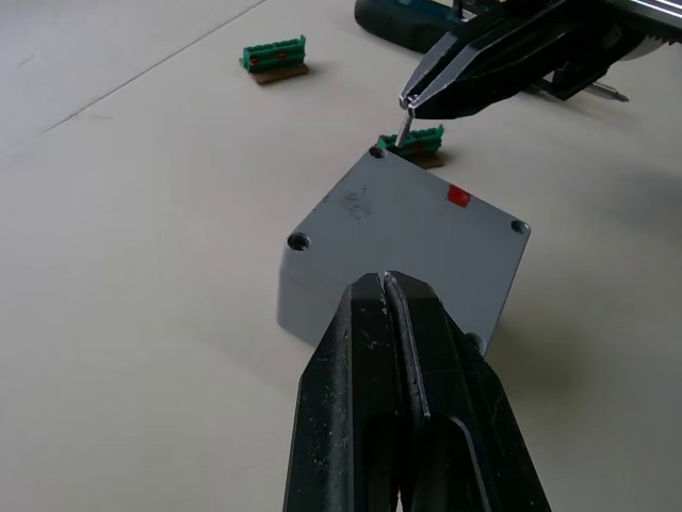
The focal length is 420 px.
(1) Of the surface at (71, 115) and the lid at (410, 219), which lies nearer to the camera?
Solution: the lid at (410, 219)
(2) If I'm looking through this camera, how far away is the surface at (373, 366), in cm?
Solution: approx. 6.2 cm
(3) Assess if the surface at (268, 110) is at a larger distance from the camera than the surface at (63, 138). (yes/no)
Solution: yes
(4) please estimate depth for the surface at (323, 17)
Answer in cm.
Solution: approx. 35.2 cm
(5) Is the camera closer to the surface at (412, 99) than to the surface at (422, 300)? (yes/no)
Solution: no
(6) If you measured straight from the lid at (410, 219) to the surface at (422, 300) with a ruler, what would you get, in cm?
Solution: approx. 9.0 cm
